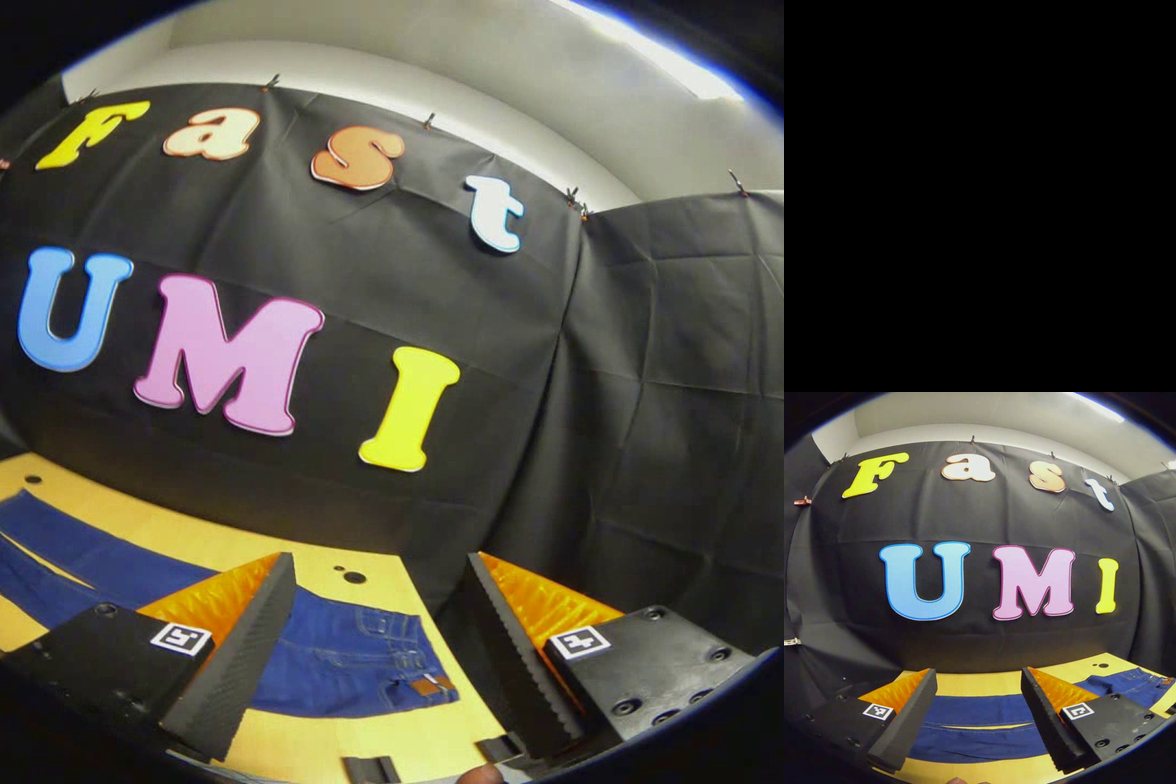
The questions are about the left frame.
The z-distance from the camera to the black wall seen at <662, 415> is 25 inches.
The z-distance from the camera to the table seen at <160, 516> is 26 inches.
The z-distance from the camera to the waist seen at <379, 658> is 15 inches.
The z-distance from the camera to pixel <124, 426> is 25 inches.
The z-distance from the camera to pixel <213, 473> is 28 inches.
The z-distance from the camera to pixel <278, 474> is 29 inches.
